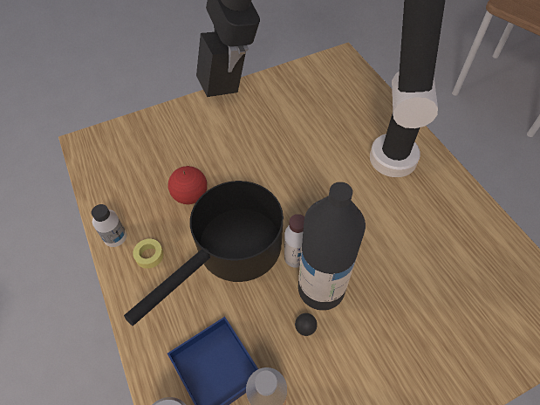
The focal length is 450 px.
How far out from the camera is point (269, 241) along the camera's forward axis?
2.908 feet

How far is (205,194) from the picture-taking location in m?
0.842

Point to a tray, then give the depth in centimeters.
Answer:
(214, 367), 75.4 centimeters

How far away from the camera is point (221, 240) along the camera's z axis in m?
0.889

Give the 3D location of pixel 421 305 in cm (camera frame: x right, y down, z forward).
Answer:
(27.6, 18.7, 81.3)

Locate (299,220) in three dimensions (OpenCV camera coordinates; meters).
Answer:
(0.050, 0.030, 0.761)

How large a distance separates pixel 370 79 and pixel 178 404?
0.889m

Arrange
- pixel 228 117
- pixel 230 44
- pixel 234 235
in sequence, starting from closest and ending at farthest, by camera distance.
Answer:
pixel 230 44
pixel 234 235
pixel 228 117

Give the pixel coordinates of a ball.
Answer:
(305,324)

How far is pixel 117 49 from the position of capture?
2.352 meters

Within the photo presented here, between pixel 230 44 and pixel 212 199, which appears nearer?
pixel 230 44

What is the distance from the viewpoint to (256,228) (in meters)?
0.904

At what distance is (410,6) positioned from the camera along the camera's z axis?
0.678m

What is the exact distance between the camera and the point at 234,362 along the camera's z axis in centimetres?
75.8

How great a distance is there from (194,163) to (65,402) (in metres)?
0.928

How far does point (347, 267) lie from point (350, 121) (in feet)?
1.620

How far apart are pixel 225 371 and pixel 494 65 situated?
215.0 centimetres

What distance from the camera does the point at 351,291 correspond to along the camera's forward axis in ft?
2.719

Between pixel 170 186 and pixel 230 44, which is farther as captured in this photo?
pixel 170 186

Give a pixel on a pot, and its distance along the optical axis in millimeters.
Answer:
[227,234], 897 millimeters
